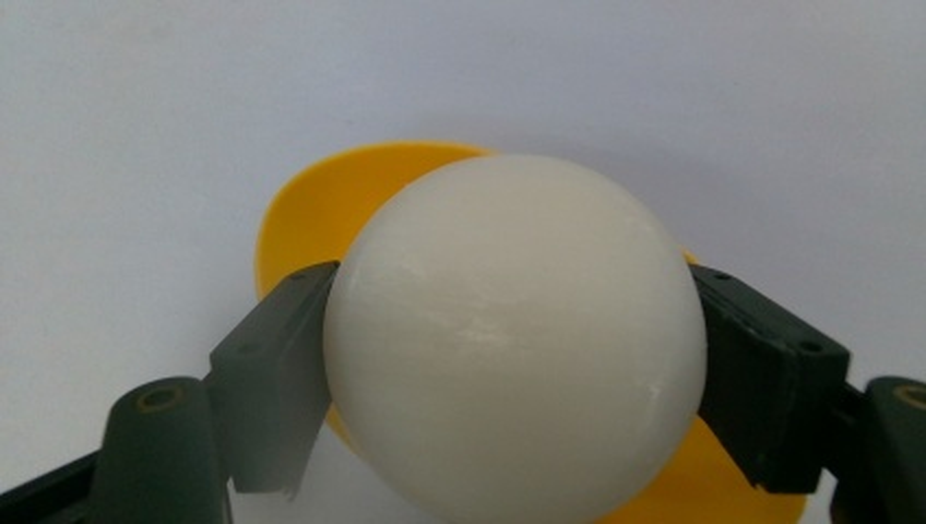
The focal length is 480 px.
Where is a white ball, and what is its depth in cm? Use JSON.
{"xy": [516, 343], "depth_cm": 7.1}
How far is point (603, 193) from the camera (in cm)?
8.3
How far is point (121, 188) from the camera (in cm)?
19.0
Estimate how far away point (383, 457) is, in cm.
7.5
